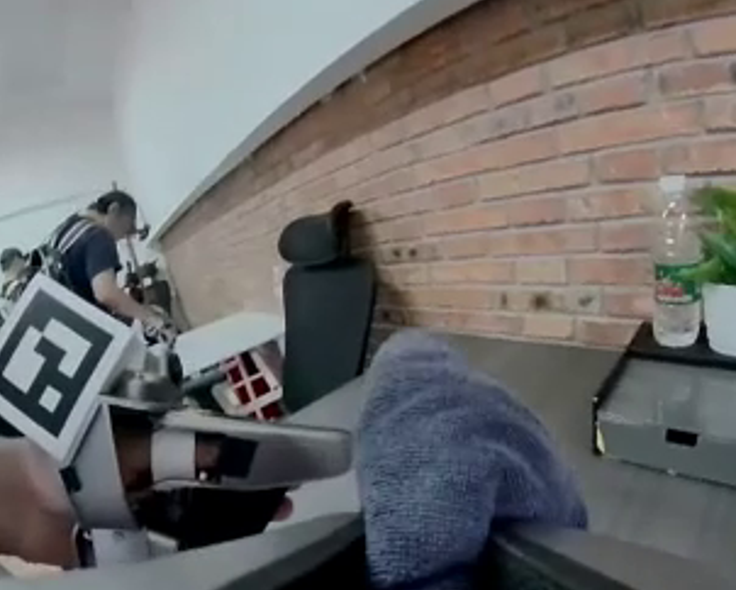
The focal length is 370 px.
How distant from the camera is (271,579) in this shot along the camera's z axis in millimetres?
61

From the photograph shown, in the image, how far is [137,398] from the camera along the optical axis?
149mm

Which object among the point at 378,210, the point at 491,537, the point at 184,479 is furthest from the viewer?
the point at 378,210

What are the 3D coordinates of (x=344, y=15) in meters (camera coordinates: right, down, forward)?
(-0.068, -0.612, 0.721)

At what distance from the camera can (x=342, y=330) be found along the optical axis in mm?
979

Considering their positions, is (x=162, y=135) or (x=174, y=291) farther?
(x=174, y=291)

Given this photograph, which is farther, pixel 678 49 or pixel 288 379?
pixel 288 379

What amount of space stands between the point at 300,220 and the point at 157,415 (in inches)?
40.42

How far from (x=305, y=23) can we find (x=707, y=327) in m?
1.054

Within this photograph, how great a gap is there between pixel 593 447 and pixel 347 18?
36.26 inches

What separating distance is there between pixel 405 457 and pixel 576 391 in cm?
53.5

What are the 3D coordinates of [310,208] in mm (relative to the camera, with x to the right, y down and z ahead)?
(-197, -294, 1256)

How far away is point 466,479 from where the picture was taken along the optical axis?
78mm

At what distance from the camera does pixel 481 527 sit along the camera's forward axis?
0.074 metres

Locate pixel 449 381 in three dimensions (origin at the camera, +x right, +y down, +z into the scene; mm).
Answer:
(22, 24, 98)

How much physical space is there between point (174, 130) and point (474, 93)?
173.6cm

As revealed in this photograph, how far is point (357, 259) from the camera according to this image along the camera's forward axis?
97.1cm

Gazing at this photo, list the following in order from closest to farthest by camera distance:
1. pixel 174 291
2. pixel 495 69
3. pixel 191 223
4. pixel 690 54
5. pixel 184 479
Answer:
pixel 184 479 < pixel 690 54 < pixel 495 69 < pixel 191 223 < pixel 174 291

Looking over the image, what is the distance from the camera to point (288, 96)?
94.6 centimetres

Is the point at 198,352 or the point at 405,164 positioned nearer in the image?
the point at 405,164

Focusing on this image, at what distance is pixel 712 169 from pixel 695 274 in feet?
0.650

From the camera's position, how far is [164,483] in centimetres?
15.1

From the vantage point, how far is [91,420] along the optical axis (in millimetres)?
132
